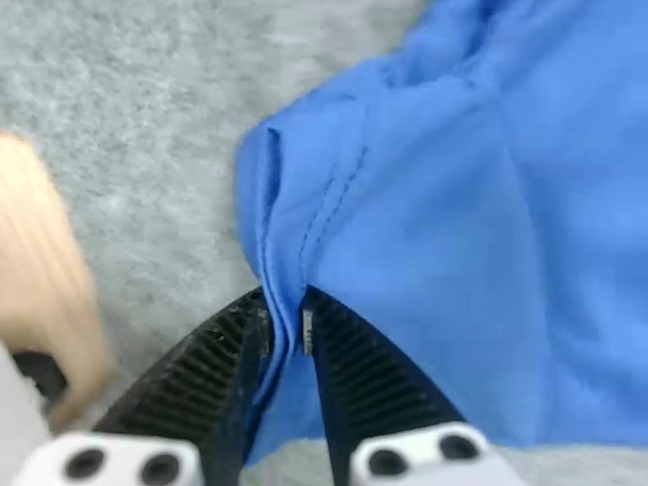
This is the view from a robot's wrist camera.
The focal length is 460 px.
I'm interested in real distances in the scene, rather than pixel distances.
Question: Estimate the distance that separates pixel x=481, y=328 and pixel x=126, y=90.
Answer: 5 inches.

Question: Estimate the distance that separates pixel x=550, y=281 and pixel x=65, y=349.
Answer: 6 inches.

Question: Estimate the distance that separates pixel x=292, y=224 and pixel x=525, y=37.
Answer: 3 inches.

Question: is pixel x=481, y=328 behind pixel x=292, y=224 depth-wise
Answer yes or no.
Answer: Yes.

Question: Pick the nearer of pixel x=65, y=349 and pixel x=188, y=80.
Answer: Pixel x=188, y=80.

